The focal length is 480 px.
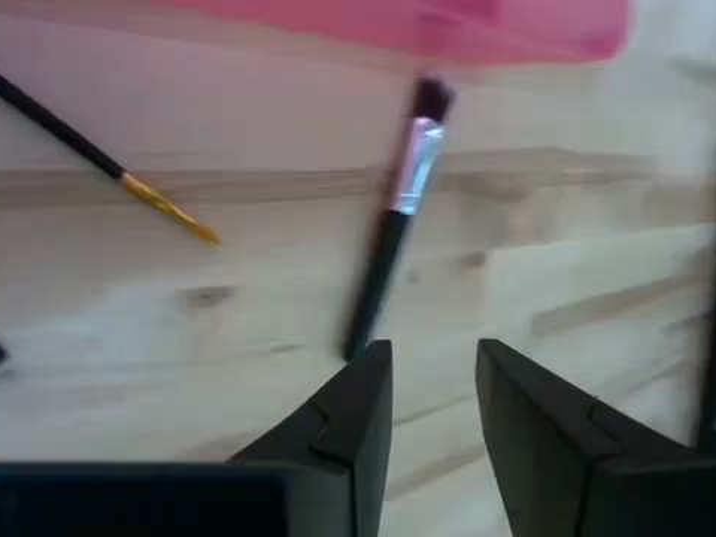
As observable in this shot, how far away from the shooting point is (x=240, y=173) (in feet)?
0.63

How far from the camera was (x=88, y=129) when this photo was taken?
0.534ft

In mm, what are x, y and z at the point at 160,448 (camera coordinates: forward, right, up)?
(191, -76, -70)

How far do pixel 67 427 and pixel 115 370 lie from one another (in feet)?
0.08

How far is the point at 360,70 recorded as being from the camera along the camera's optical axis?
21.0cm

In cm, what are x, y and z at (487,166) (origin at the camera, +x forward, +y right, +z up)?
(26.0, 7.1, 5.6)

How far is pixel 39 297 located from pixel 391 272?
0.446 feet

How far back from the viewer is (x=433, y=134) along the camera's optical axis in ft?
0.74

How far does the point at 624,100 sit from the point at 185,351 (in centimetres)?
31.8

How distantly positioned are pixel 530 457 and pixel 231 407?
6.12 inches

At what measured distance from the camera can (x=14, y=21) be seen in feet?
0.49

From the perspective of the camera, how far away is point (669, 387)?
0.43 m

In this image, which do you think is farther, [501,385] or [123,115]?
[123,115]

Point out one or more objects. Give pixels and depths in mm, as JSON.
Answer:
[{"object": "silver ferrule", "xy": [415, 167], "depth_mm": 226}]

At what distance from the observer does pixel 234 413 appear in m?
0.20

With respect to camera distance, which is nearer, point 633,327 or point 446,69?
point 446,69

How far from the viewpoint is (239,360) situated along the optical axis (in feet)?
0.66
